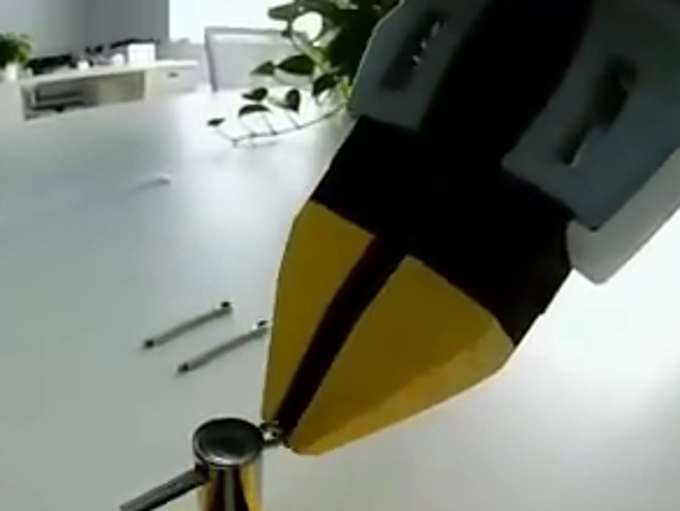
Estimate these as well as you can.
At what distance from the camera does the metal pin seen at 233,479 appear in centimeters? 8.4cm
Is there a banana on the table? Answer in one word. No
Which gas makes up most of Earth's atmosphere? Nitrogen
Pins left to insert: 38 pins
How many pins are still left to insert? 38 pins
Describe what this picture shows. A gripper with pointed yellow and black tips reaches down to a small shiny metal piece over a table, with two thin metal rods lying nearby and a leafy plant behind.
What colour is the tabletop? White
